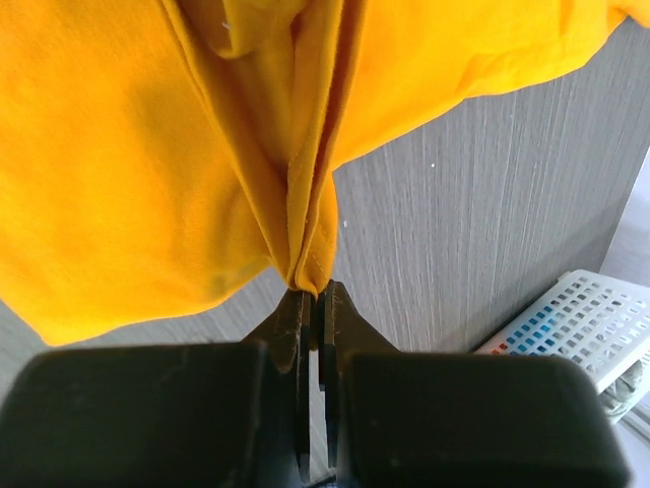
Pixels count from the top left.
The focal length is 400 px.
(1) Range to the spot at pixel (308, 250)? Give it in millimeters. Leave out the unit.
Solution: 134
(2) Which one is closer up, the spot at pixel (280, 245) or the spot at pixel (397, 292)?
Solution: spot at pixel (280, 245)
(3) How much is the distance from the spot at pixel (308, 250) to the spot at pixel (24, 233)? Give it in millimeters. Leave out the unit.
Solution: 88
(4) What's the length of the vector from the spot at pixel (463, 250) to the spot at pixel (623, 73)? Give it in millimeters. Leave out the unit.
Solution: 173
